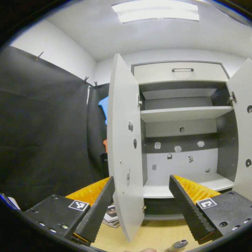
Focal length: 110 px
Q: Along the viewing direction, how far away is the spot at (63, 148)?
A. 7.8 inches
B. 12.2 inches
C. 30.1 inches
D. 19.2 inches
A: C. 30.1 inches
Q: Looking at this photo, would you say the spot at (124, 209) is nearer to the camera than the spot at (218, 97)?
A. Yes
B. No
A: A. Yes
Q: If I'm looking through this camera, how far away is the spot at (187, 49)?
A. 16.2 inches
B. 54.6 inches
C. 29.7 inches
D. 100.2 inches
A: B. 54.6 inches
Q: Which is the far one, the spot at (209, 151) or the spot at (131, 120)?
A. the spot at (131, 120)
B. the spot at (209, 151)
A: B. the spot at (209, 151)
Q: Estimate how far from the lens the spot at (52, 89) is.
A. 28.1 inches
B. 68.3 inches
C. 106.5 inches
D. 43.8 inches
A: A. 28.1 inches
